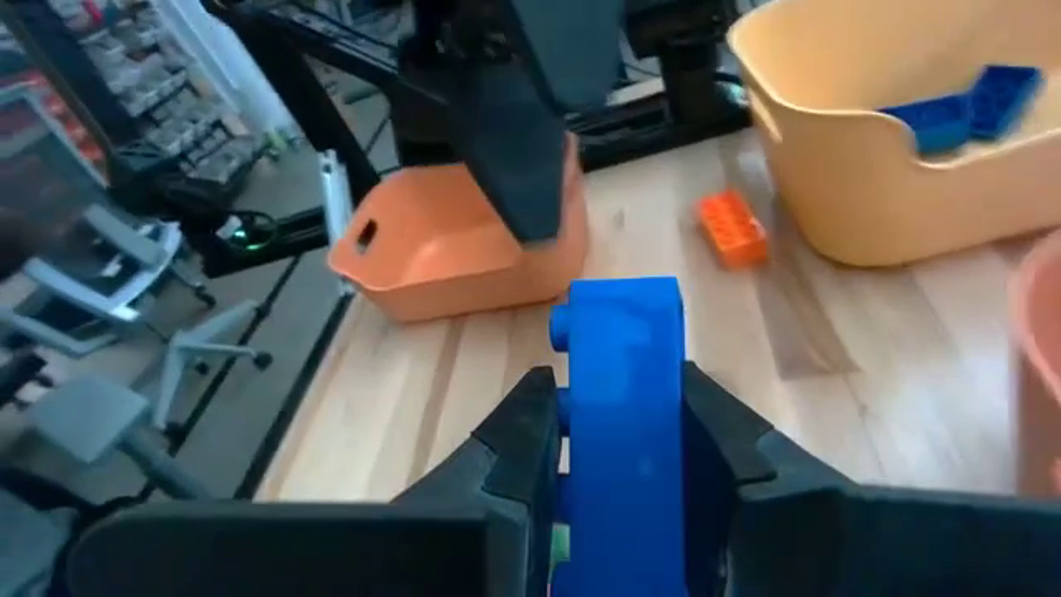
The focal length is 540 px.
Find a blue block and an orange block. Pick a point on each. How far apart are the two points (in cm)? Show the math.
Blue block: pixel (617, 325), depth ≈ 9.3 cm
Orange block: pixel (735, 231), depth ≈ 37.5 cm
Difference across the image ≈ 13.7 cm
Depth difference = 37.5 - 9.3 = 28.2 cm
Total distance = √(difference across the image² + depth difference²) = √(13.7² + 28.2²) = 31.4 cm
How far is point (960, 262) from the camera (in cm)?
30.9
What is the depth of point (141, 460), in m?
0.775
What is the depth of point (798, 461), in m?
0.066
